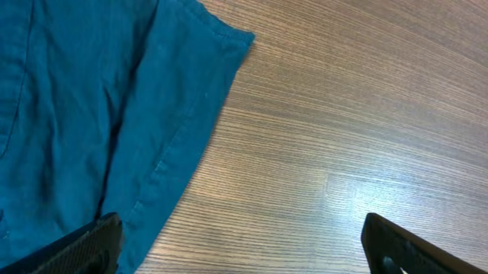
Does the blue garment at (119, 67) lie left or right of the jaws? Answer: Pretty sure it's left.
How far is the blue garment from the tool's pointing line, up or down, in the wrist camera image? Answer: The blue garment is 39 millimeters up.
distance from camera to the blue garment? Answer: 179 millimeters.
